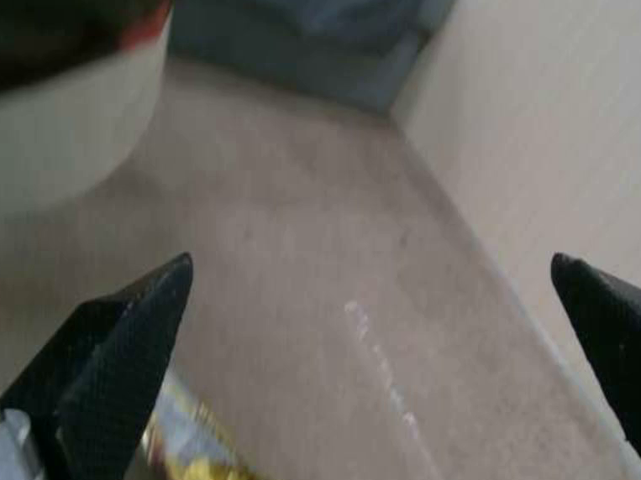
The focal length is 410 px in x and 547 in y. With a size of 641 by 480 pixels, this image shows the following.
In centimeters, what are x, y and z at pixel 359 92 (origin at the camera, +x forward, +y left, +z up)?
(89.5, -8.6, 24.0)

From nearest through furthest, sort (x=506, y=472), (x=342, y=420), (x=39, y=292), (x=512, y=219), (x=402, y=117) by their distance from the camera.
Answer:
1. (x=39, y=292)
2. (x=342, y=420)
3. (x=506, y=472)
4. (x=512, y=219)
5. (x=402, y=117)

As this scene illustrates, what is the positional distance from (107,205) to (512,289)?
2.261ft

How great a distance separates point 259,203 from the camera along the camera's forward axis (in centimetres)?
51.8

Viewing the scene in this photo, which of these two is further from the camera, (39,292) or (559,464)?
(559,464)

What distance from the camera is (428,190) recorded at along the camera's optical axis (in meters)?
0.813

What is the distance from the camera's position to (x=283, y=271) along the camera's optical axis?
0.476m

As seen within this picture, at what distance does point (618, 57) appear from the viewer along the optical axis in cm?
65.3

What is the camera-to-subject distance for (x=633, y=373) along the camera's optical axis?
0.275ft

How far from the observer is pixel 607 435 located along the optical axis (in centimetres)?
65.6

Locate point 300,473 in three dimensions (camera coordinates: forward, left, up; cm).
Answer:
(34.7, 1.7, -15.1)

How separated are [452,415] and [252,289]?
263mm

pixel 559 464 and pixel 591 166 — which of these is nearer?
pixel 559 464

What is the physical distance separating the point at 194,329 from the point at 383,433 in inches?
8.02

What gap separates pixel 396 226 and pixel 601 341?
575 millimetres

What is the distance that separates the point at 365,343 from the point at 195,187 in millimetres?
239

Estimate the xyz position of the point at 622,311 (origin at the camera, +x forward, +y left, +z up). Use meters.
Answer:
(0.087, -0.067, -0.012)

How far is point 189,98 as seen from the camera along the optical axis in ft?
1.893

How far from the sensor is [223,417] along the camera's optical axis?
34.1cm

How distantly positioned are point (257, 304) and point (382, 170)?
0.400 metres

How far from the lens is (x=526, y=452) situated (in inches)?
20.21

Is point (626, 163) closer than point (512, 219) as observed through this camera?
Yes

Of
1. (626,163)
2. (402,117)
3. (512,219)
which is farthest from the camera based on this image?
(402,117)
